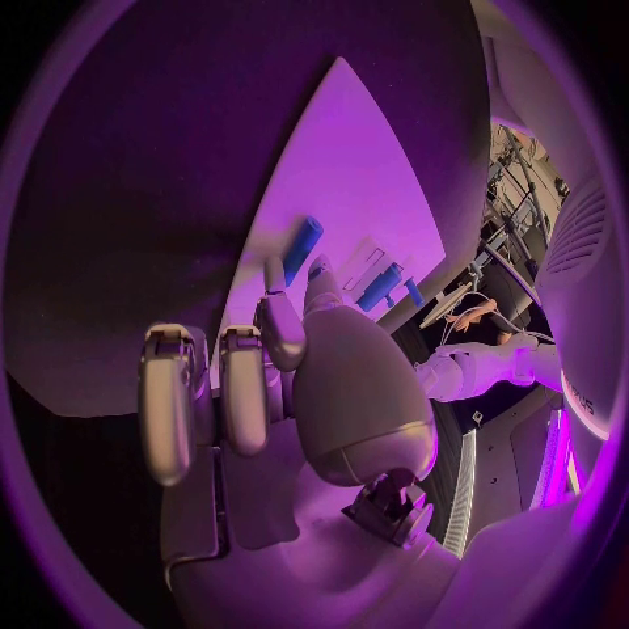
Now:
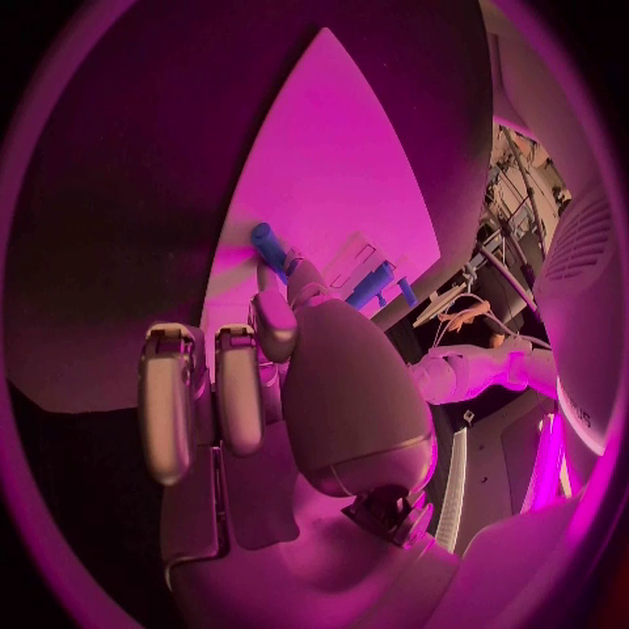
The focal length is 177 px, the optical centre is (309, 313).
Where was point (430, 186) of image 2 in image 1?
[433, 191]
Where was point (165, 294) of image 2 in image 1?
[189, 297]
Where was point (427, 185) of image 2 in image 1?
[431, 190]
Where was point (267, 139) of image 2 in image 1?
[290, 156]
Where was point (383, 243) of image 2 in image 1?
[391, 246]
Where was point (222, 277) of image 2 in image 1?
[244, 281]
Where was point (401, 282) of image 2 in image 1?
[408, 282]
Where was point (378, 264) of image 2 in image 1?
[386, 266]
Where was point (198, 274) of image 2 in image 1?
[221, 279]
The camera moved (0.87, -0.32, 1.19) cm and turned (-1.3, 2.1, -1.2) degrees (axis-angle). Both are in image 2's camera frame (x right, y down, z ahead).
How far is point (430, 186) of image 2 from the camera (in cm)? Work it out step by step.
Match in image 1: (433, 191)
Lens distortion: too large to triangulate
Estimated depth ≈ 14.2 cm
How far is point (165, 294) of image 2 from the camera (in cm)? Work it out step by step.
Match in image 1: (189, 297)
Lens distortion: too large to triangulate
Estimated depth ≈ 11.5 cm
